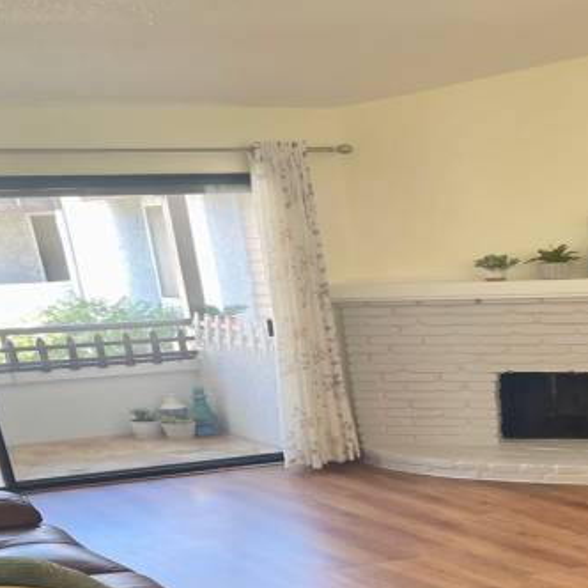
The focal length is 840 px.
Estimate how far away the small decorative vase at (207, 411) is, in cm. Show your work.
Endpoints: (200, 386), (210, 437)
Actual size ~ 38.1 cm
Apparent size = sqrt((210 - 200)**2 + (437 - 386)**2) = 52 px
Depth = focal length * actual size / apparent size = 840 * 38.1 / 52 = 615.5 cm
